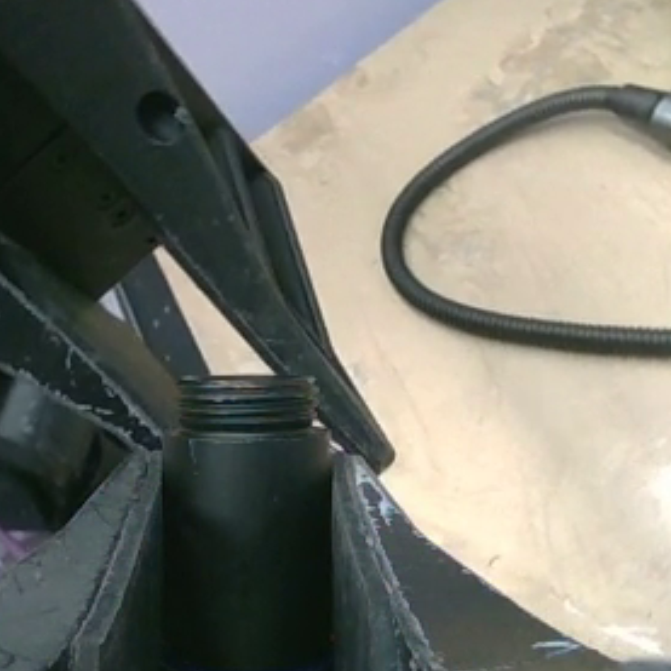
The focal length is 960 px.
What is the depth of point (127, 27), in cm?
15.5
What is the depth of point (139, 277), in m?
0.73
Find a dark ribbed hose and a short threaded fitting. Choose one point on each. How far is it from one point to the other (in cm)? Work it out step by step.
Dark ribbed hose: pixel (631, 102), depth ≈ 53.3 cm
Short threaded fitting: pixel (226, 405), depth ≈ 12.5 cm
Difference in the image plane ≈ 26.1 cm
Depth difference = 53.3 − 12.5 = 40.8 cm
Straight-line distance = √(difference in the image plane² + depth difference²) = √(26.1² + 40.8²) = 48.4 cm
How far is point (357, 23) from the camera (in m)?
0.74
